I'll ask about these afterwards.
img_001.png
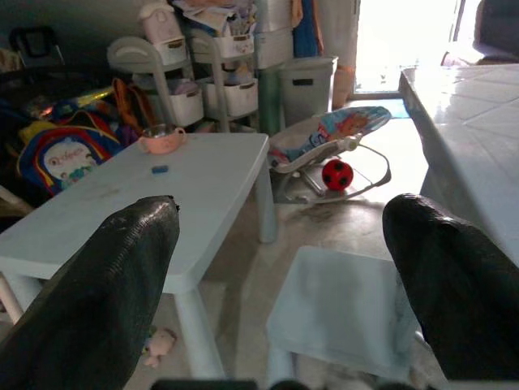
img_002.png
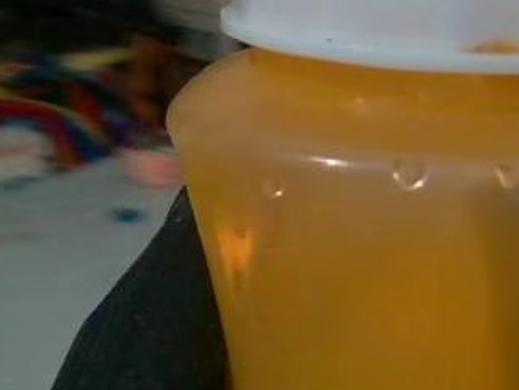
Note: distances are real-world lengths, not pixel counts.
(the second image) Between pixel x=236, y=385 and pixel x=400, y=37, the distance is 0.035 metres.
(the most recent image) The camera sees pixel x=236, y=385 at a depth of 0.064 metres.
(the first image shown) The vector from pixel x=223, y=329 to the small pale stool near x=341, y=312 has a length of 0.431 metres.
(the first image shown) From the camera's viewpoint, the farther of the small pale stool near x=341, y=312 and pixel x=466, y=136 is the small pale stool near x=341, y=312.
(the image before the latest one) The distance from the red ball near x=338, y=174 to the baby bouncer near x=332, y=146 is 0.130 metres.
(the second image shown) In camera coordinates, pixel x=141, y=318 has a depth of 0.062 metres.
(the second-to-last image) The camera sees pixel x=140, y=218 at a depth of 0.079 metres.
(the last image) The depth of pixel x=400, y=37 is 0.058 metres.
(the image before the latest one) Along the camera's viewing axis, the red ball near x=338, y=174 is 1.434 metres out.
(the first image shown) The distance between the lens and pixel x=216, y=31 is 1.391 metres.
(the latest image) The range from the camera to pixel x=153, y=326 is 0.061 metres.
